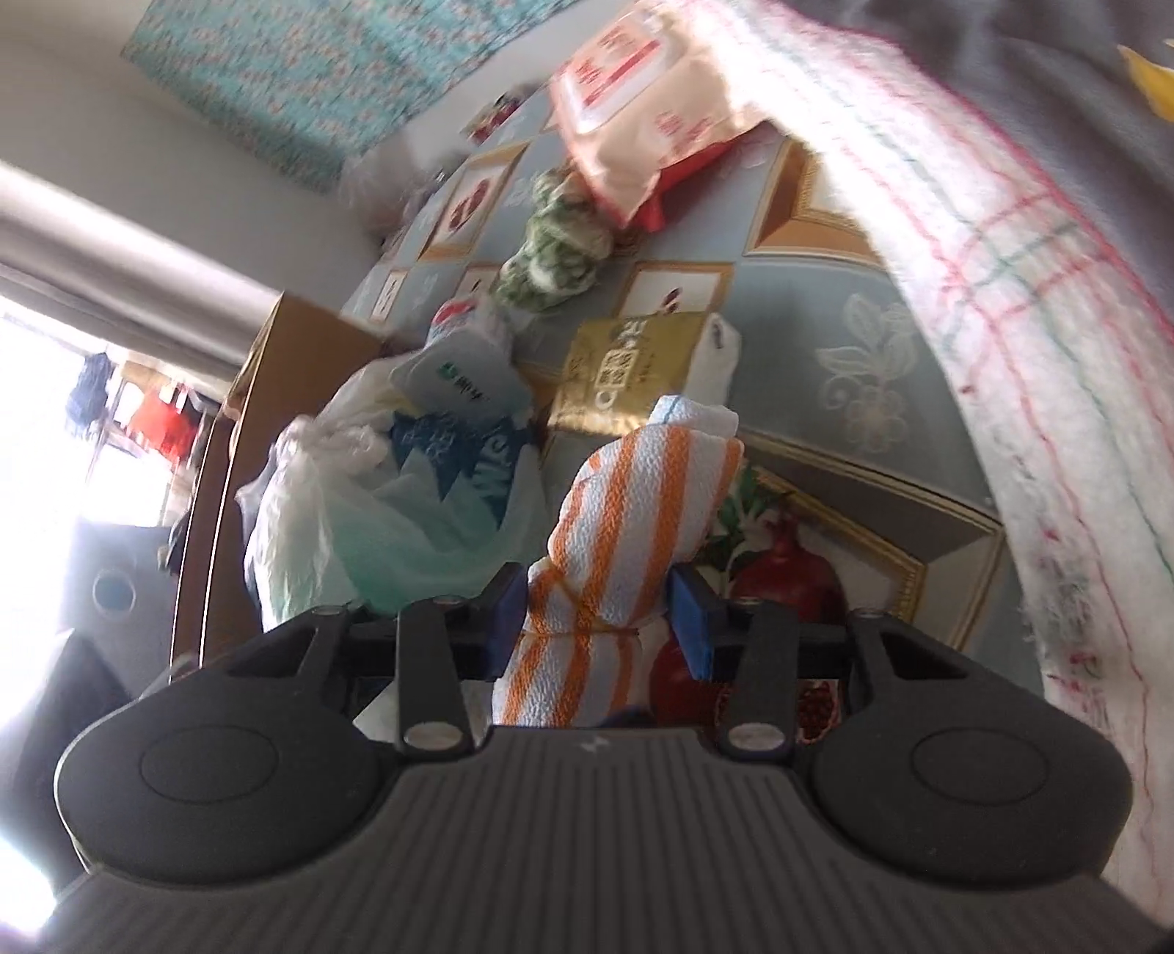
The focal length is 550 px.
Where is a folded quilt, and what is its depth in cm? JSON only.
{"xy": [1028, 294], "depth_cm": 9.4}
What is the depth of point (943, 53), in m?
0.119
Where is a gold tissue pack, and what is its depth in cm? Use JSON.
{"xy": [632, 371], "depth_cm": 21.7}
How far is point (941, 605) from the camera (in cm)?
13.3
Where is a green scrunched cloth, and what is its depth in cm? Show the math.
Pixel: (555, 254)
Edges: (524, 233), (604, 264)
Size in pixels = √((604 - 524)² + (264 - 233)²) = 86 px
Physical size ≈ 4.7 cm
Distance = focal length · physical size / size in pixels = 550 · 4.7 / 86 = 30.1 cm
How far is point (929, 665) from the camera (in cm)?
7.1
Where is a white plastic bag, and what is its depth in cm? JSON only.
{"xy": [397, 514], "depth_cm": 25.0}
